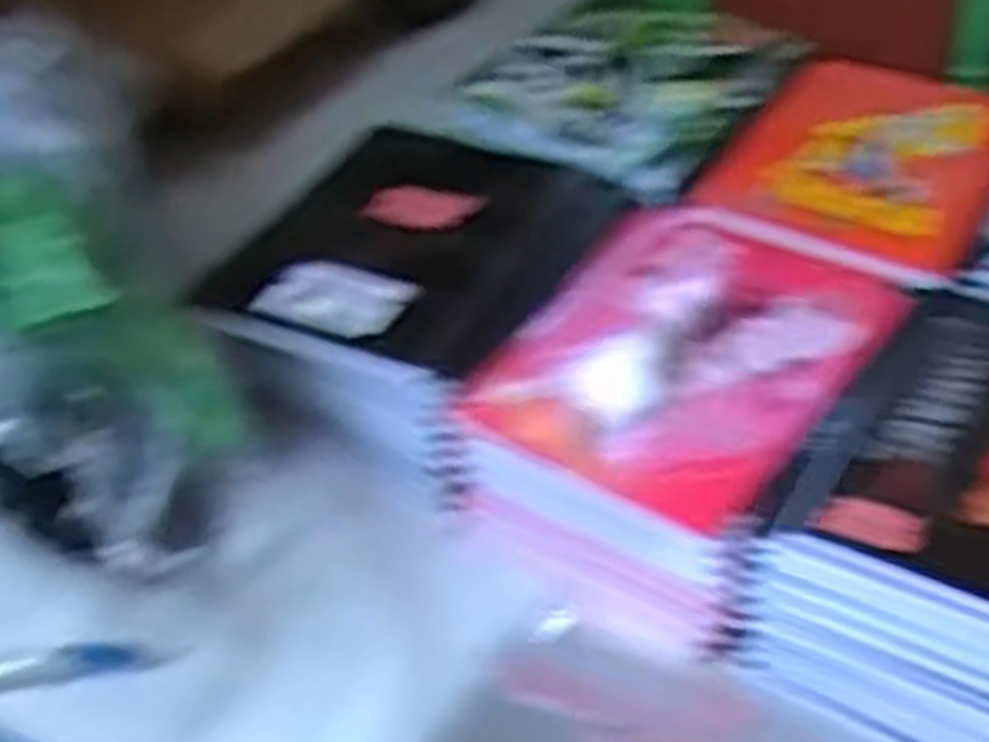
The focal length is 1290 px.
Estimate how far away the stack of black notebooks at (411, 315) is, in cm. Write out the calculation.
Opposite edges: (630, 193), (442, 506)
Actual span ≈ 21.0 cm
Span in pixels = √((630 − 442)² + (506 − 193)²) = 365 px
Depth = focal length × actual span / span in pixels = 1290 × 21.0 / 365 = 74.2 cm
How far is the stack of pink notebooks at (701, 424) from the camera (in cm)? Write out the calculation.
Opposite edges: (795, 251), (584, 617)
Actual span ≈ 22.0 cm
Span in pixels = √((795 − 584)² + (617 − 251)²) = 422 px
Depth = focal length × actual span / span in pixels = 1290 × 22.0 / 422 = 67.3 cm
